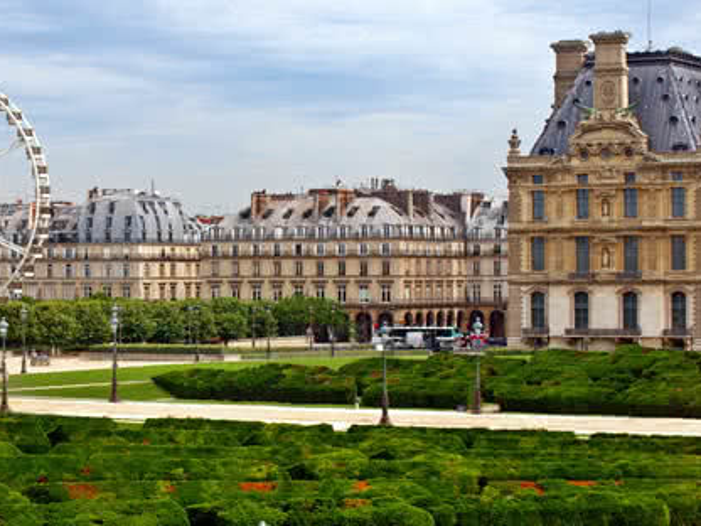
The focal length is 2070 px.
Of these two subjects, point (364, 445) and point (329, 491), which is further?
point (364, 445)

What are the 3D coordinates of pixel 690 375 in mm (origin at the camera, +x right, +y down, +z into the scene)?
(12585, 4161, 77841)

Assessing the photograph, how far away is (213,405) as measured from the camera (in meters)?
73.7

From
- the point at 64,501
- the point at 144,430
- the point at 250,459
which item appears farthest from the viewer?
the point at 144,430

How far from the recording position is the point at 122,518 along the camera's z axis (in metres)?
35.3

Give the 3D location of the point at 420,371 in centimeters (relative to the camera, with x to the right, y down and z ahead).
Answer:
(267, 417, 7978)

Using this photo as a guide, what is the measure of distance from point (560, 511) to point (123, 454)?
11365 mm

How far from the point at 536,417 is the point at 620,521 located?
29315mm

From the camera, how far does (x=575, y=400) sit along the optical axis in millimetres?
69663

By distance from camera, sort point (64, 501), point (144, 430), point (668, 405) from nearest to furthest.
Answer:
point (64, 501) → point (144, 430) → point (668, 405)

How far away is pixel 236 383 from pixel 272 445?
27.6 meters

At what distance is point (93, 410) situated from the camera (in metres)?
69.9

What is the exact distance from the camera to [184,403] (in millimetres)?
74469

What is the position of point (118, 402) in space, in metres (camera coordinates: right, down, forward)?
(-8.37, 5.03, 74.71)

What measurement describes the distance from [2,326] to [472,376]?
17419mm

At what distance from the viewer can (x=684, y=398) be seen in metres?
68.1

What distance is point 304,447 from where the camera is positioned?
157 ft

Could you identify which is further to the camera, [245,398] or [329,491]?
[245,398]

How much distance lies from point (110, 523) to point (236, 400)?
4178 centimetres

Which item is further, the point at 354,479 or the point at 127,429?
the point at 127,429

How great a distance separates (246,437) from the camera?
173 ft

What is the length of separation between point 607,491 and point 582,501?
1.31 m

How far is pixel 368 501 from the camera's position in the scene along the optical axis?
3758cm
